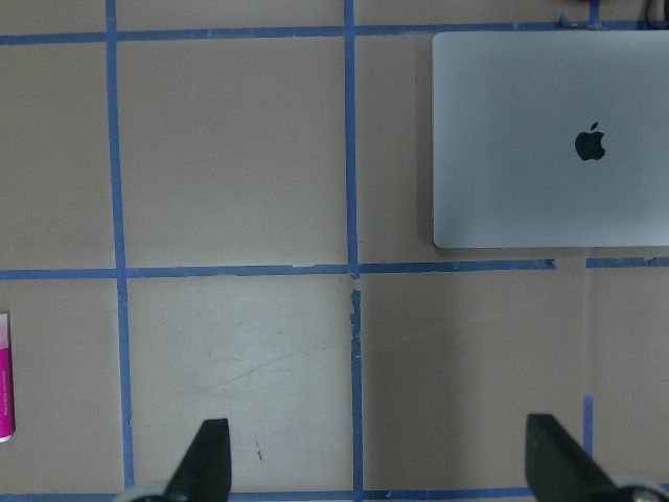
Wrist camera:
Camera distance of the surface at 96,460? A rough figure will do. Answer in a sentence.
It's about 512 millimetres away.

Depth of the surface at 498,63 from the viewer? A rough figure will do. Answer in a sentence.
It's about 478 millimetres away.

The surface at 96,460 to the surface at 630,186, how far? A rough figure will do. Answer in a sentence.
That's roughly 619 millimetres.

